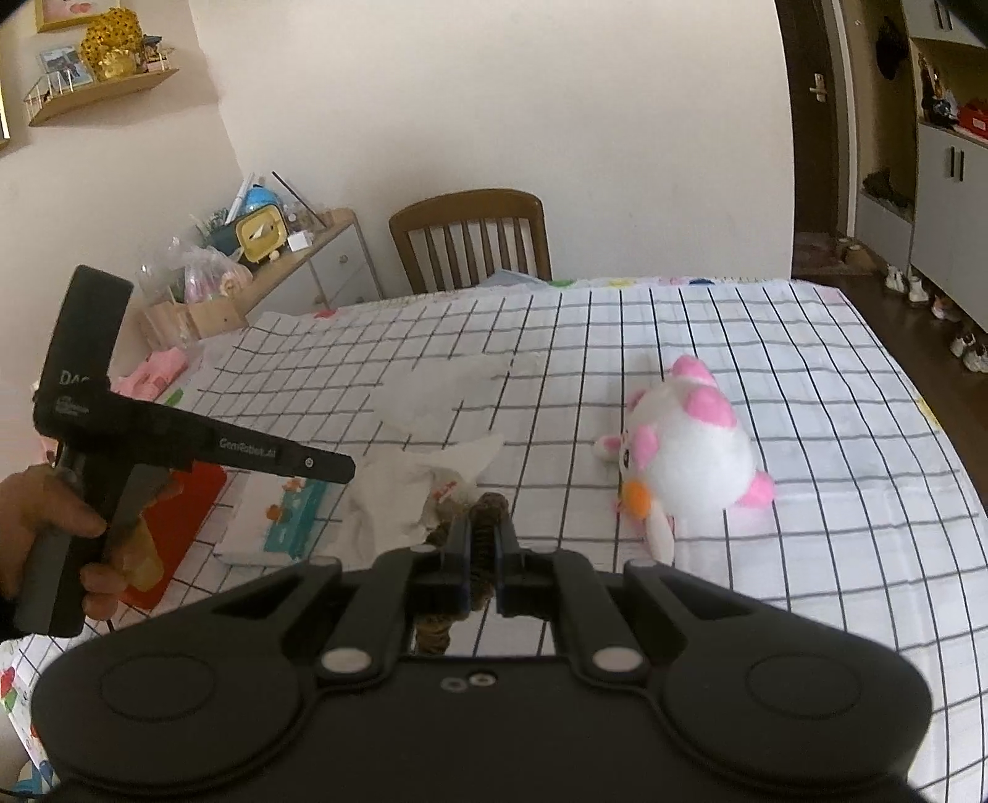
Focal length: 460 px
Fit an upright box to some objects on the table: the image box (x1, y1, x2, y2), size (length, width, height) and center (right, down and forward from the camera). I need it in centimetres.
white pink plush toy: [595, 355, 774, 564]; [11.2, 10.1, 9.5]; [11.8, 2.6, 28.4] cm

